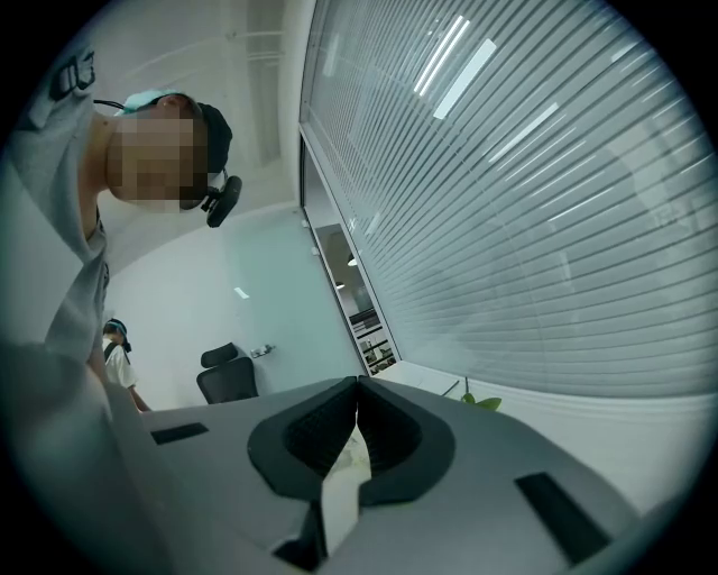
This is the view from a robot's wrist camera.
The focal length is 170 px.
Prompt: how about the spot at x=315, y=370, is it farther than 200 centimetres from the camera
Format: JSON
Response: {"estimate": false}

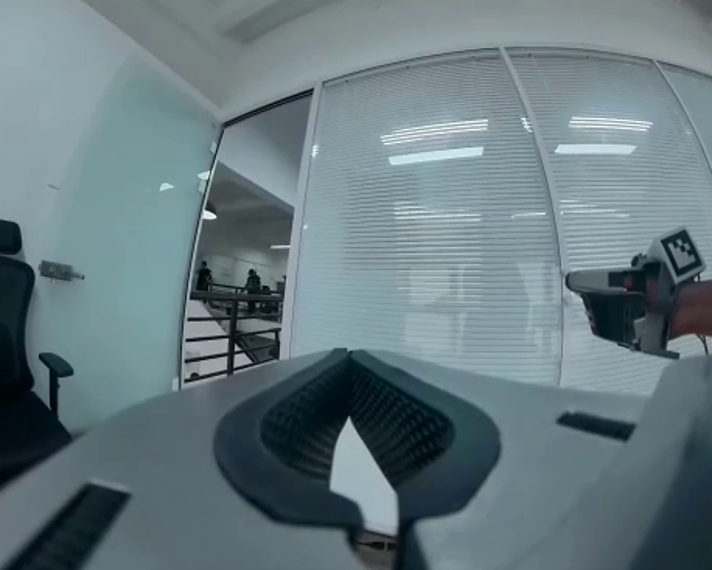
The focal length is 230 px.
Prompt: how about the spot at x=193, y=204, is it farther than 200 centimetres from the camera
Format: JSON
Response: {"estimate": false}

